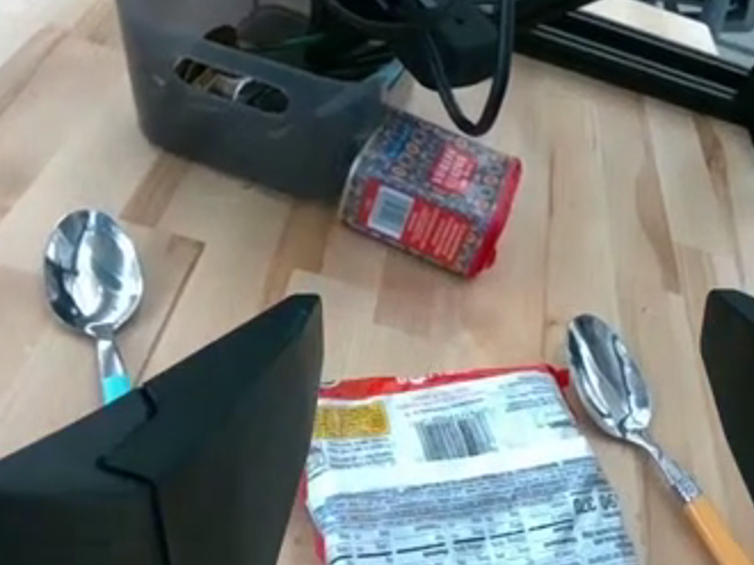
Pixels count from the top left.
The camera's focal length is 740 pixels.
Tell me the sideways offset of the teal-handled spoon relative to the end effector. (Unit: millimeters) It's 161 millimetres left.
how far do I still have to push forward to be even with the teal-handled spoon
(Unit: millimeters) 184 millimetres along the approach axis.
